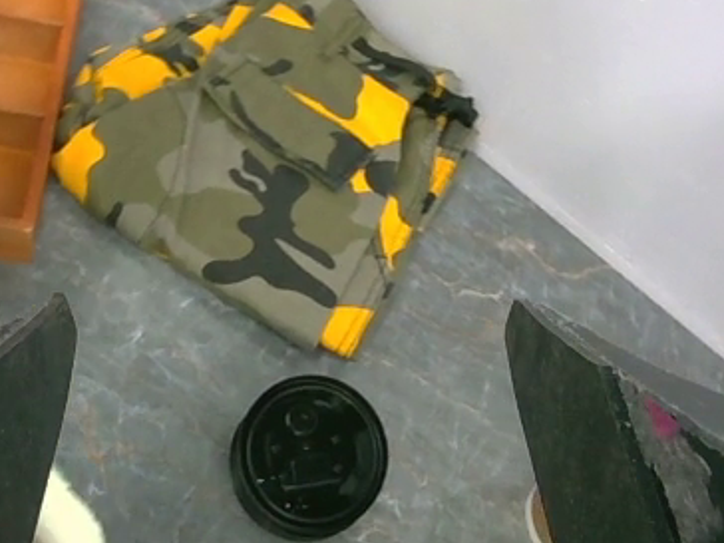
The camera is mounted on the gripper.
pixel (40, 261) camera distance ... 50.7 cm
pixel (711, 0) observed depth ... 52.0 cm
pixel (211, 231) vs pixel (510, 56) closest ... Pixel (211, 231)
shallower of pixel (14, 490) and pixel (293, 211) ... Pixel (14, 490)
viewer distance to pixel (303, 14) ... 62.9 cm
pixel (14, 490) → pixel (40, 261) length ... 42.3 cm
line length pixel (211, 231) to pixel (711, 0) ... 36.7 cm
